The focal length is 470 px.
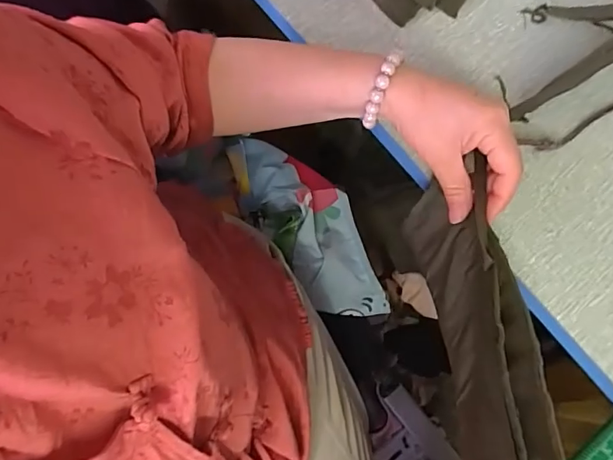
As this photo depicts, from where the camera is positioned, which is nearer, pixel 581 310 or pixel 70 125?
pixel 70 125

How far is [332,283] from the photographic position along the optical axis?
64.8 cm

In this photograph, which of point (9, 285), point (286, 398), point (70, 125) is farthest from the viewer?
point (286, 398)

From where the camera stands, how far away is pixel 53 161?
221 millimetres

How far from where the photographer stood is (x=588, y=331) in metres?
0.37

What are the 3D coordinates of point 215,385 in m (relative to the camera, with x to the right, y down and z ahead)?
(-0.055, 0.094, 0.285)

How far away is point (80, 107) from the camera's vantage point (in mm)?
230

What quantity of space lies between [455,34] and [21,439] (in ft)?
1.41

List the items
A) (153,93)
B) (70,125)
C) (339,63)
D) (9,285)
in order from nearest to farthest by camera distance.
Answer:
(9,285)
(70,125)
(153,93)
(339,63)

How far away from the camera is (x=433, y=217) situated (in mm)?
376

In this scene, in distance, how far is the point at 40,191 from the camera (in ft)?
0.71

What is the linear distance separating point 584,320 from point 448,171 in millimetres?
165

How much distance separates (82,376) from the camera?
228 mm

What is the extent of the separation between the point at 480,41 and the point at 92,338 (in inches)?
15.35

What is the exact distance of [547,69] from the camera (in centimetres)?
41.6

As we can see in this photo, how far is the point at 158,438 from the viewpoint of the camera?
0.871 feet

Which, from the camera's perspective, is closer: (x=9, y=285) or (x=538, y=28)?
(x=9, y=285)

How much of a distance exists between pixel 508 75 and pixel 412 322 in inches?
20.73

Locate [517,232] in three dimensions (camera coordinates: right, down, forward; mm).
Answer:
(172, 2, 384)

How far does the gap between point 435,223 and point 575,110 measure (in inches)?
6.48

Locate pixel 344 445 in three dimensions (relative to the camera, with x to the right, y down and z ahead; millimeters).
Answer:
(42, 236, 515)

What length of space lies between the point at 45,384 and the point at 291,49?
0.28m

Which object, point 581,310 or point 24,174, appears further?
point 581,310
